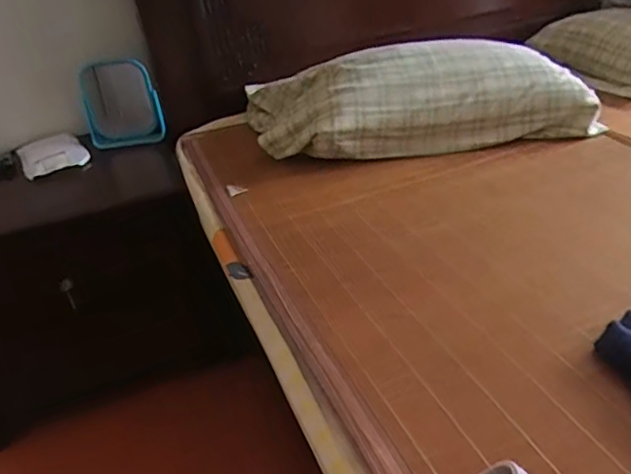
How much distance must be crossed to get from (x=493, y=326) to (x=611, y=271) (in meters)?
0.193

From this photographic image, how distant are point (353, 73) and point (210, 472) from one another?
99.9cm

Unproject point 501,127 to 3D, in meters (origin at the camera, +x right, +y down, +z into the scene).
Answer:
(0.356, -0.210, 1.054)

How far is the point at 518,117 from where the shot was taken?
1.047 m

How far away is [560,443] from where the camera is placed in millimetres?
528

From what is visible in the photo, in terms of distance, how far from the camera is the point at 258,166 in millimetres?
1048

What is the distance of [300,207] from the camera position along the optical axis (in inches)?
36.98

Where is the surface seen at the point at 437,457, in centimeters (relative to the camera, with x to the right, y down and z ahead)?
(11.5, 20.8, 52.0)

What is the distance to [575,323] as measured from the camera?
649 millimetres

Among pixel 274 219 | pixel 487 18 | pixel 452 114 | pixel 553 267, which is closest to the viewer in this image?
pixel 553 267

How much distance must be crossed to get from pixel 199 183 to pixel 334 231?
330 mm

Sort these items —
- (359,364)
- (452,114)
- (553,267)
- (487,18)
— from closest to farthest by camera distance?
(359,364) < (553,267) < (452,114) < (487,18)

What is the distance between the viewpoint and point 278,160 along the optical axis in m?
1.050

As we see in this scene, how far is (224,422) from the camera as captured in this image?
50.98 inches

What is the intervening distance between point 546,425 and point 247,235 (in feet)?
1.675

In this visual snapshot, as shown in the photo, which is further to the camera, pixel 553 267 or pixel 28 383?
pixel 28 383

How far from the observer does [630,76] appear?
1.239 m

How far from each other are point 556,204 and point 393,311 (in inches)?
13.65

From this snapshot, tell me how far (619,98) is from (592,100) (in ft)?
0.703

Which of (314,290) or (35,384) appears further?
(35,384)

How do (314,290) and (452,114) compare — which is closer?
(314,290)

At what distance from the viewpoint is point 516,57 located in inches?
42.67

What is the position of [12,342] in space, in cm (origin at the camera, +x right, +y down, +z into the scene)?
(-56.9, 19.8, 103.4)
